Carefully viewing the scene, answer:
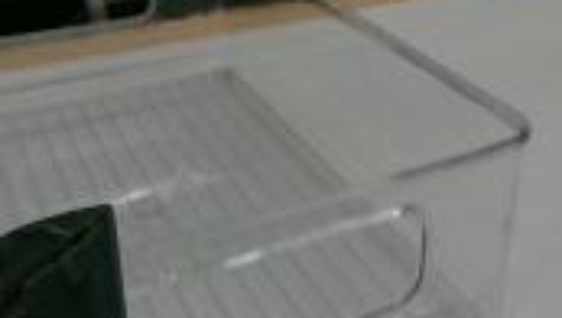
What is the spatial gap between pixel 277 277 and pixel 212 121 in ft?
0.405

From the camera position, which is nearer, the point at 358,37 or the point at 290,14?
the point at 358,37

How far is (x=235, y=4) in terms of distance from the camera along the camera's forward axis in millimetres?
367

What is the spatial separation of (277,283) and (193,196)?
0.069 m

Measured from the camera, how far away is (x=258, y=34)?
0.347 m

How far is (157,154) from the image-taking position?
331mm

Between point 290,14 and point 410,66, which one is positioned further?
point 290,14

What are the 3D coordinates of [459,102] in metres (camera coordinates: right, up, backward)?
(0.051, 0.016, -0.196)

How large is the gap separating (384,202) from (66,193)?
0.603ft

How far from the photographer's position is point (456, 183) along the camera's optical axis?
166 mm

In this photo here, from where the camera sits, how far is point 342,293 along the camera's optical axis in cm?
23.8

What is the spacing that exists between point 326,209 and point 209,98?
22.5 centimetres

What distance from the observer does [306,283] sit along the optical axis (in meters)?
0.245

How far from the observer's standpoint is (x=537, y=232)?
0.853 ft

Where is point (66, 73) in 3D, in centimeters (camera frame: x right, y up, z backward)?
(-11.4, 4.6, -41.2)

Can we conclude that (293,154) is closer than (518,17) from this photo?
Yes

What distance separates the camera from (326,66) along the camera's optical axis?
28.1cm

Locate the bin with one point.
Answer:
[167,225]
